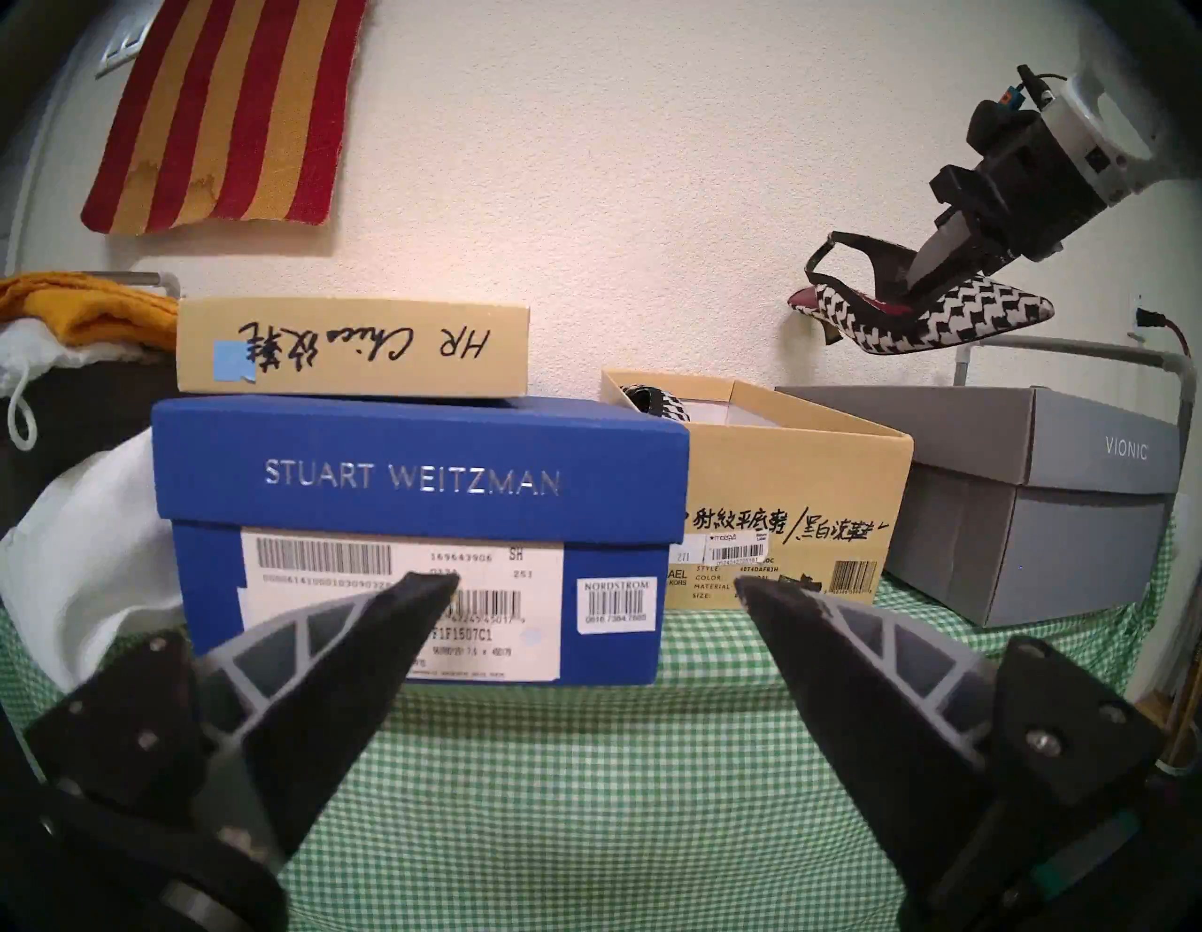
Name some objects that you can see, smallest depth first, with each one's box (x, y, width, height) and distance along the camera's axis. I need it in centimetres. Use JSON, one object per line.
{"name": "tan cardboard lid", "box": [177, 296, 352, 102], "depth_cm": 17.7}
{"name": "green checkered tablecloth", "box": [0, 539, 1171, 393], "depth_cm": 20.5}
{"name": "tan cardboard lid", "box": [602, 370, 308, 73], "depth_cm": 34.7}

